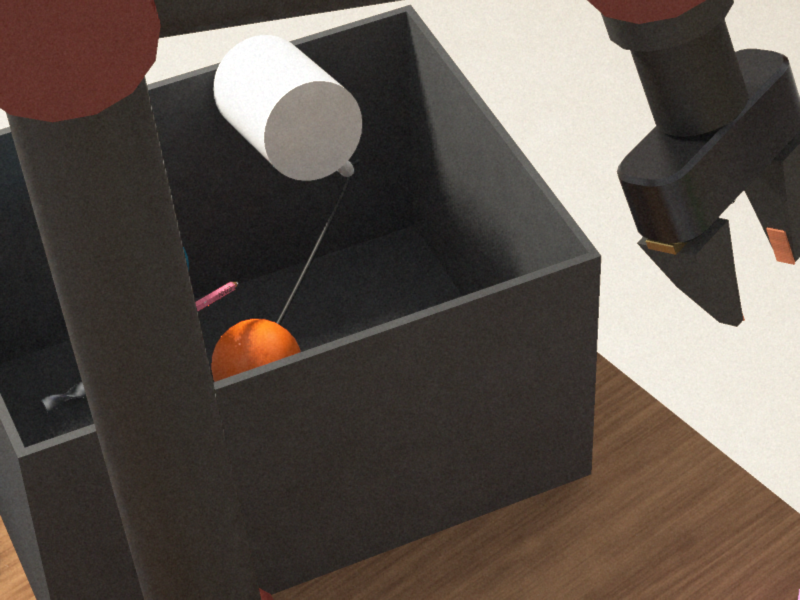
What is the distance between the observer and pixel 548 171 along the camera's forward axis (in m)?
2.81

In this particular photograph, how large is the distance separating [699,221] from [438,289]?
24.32 inches

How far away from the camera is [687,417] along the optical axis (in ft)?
8.25

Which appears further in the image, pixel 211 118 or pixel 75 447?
pixel 211 118

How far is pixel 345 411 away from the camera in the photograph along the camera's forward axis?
4.804 ft

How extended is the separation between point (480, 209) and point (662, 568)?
29.5 cm

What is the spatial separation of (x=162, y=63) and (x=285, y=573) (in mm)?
1542

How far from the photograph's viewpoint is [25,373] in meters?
1.71

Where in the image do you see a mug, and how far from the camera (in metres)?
(288, 108), 1.540 metres

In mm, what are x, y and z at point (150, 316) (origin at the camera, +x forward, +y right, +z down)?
(1104, -123, 8)

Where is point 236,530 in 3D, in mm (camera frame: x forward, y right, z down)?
(1253, -91, 129)

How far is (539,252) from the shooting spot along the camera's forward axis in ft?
5.12

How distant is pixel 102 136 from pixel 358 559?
0.62 m

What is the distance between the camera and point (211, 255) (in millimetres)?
1740

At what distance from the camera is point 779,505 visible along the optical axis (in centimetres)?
160.1

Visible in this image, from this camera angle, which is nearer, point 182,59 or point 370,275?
point 370,275

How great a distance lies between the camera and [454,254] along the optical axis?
5.712 feet

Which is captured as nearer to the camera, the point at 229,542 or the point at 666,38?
the point at 666,38
